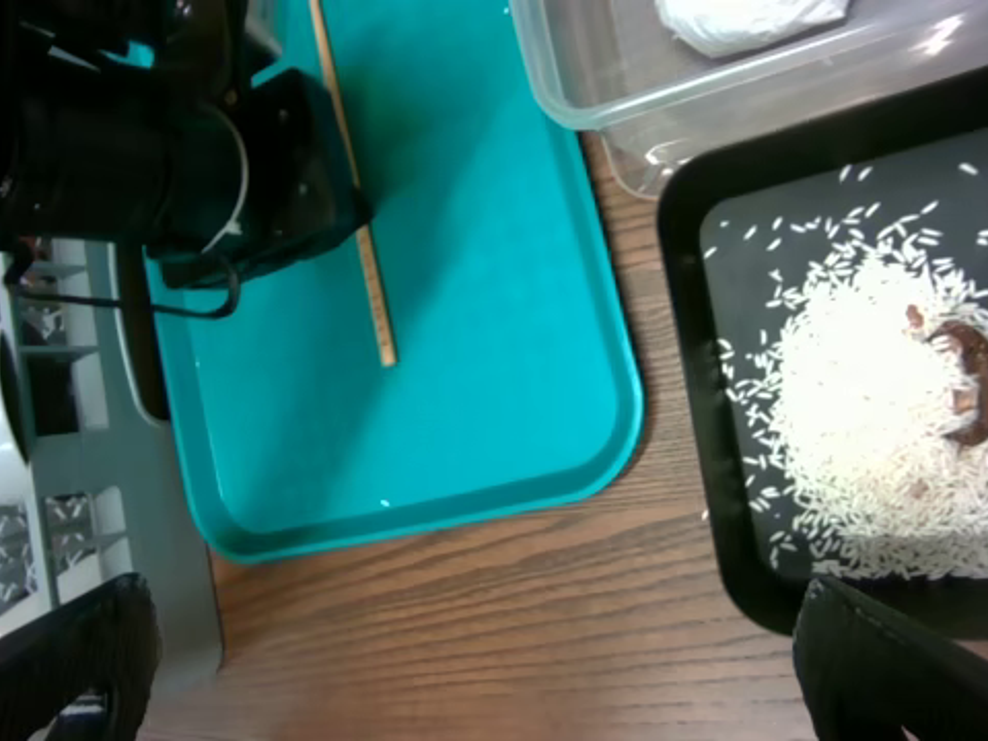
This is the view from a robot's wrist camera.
1. whats the distance to the teal tray at (x=344, y=453) from the gripper fingers
[m]
0.306 m
2. What is the current distance between the fingertips and the black tray at (x=976, y=608) in m?
0.243 m
